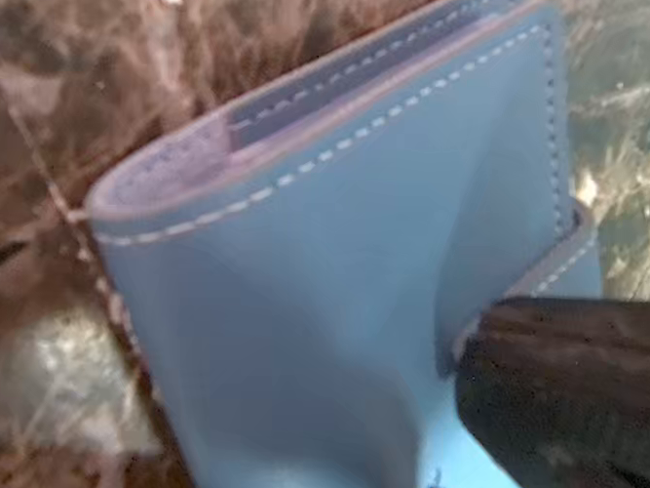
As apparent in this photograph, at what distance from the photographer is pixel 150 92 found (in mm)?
77

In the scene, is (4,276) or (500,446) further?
(500,446)

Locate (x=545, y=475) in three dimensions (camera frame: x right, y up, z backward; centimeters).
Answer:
(2.8, -2.7, -9.0)

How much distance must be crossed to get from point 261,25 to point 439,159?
2.8 cm

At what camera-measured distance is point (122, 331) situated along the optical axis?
85 mm

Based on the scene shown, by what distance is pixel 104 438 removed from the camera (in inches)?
3.45

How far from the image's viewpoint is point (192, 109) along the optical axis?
81 millimetres

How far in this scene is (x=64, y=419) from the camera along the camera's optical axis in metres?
0.083

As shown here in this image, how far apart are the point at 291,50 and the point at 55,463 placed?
5.7 centimetres

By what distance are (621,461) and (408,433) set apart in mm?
27

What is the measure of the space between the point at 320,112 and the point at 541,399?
43 mm

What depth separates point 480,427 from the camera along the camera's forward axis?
9.5 centimetres

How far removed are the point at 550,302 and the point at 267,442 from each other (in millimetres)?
41

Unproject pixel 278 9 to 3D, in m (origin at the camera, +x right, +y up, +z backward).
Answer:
(-0.006, 0.030, -0.084)

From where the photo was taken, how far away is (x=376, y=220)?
78mm

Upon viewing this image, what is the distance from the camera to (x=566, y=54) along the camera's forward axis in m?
0.127

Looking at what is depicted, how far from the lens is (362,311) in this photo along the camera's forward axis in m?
0.081

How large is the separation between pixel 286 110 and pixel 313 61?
0.036 ft

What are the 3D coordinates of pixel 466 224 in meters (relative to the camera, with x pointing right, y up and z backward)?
(0.019, 0.003, -0.090)
